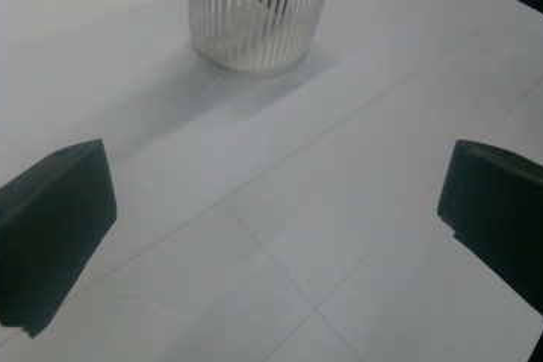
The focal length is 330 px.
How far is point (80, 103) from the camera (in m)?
0.256
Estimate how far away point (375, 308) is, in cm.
20.3
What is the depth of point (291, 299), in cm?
19.8
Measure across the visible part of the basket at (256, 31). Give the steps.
Physical size ~ 11.1 cm
Edge pixels: (191, 37), (312, 37)
Size in pixels = 312 - 191 = 121 px
